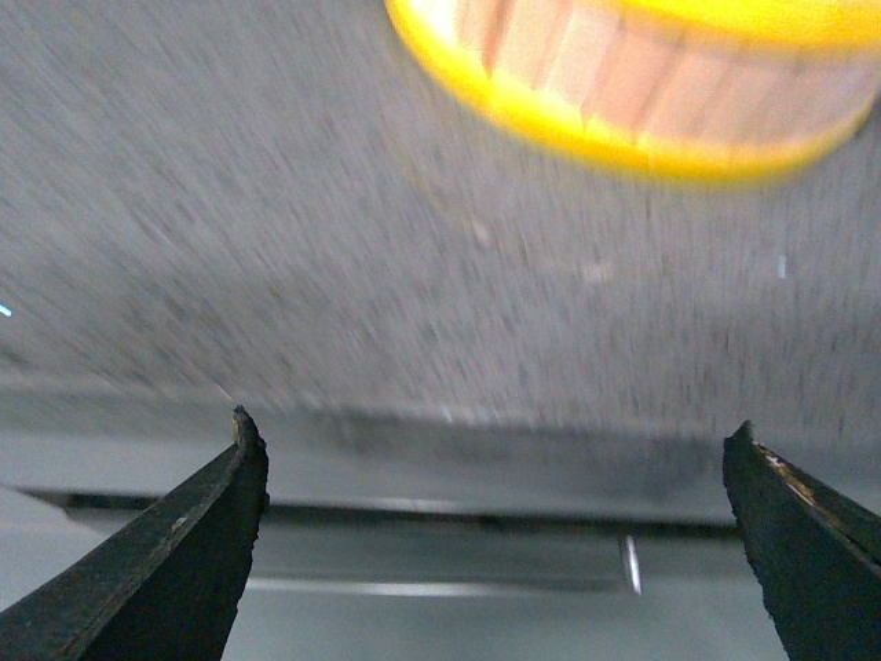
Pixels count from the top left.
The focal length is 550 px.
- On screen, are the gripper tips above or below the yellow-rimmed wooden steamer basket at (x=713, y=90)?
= below
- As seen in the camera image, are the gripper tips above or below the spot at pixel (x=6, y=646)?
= above
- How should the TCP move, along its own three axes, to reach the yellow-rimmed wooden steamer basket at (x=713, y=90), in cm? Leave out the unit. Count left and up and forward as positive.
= [-7.4, 5.2, 10.2]
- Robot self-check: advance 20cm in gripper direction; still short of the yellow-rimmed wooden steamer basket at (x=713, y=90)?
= no
